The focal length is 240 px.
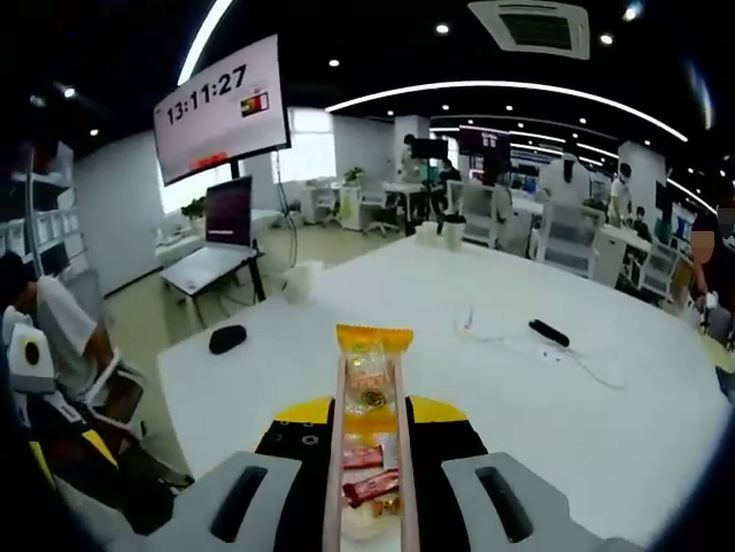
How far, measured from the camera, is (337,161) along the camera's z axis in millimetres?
5015

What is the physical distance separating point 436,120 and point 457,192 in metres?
4.90

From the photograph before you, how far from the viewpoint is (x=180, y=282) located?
0.56 metres

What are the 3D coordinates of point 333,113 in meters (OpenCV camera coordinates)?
(-0.863, -3.907, 4.481)

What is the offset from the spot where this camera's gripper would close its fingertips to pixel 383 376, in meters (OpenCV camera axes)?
(-0.005, -0.005, -0.001)

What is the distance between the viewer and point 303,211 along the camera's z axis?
4.58m

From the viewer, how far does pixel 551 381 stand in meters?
0.34

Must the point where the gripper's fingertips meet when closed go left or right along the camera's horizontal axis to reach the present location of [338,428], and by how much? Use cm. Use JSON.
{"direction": "left", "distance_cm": 2.3}

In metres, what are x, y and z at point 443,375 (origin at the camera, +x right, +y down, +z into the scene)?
(0.128, 0.161, 0.398)

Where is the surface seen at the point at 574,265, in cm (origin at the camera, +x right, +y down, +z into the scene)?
(146.5, -14.4, 129.4)

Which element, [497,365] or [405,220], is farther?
[405,220]

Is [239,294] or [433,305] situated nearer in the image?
[433,305]

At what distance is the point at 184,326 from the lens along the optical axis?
5.722ft

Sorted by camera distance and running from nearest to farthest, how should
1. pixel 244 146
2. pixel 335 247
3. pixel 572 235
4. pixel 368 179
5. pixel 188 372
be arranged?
pixel 188 372
pixel 244 146
pixel 572 235
pixel 335 247
pixel 368 179

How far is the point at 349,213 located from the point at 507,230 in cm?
264.3

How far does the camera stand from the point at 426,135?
5.24 m

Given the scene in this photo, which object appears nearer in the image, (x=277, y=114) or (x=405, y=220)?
(x=277, y=114)

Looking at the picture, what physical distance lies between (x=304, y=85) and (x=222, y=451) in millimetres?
4969

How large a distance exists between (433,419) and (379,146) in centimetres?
661.4

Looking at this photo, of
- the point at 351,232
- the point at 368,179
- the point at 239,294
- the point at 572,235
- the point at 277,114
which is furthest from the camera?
the point at 351,232

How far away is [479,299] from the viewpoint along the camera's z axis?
613 millimetres

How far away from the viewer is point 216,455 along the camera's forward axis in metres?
0.24

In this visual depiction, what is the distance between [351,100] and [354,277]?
15.828ft

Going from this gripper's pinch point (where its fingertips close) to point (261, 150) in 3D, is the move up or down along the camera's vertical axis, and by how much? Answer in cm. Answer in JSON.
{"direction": "up", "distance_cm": 40.8}

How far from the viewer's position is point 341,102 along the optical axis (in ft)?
13.14

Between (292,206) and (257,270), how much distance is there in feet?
13.91

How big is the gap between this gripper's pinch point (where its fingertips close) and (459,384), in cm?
30.7
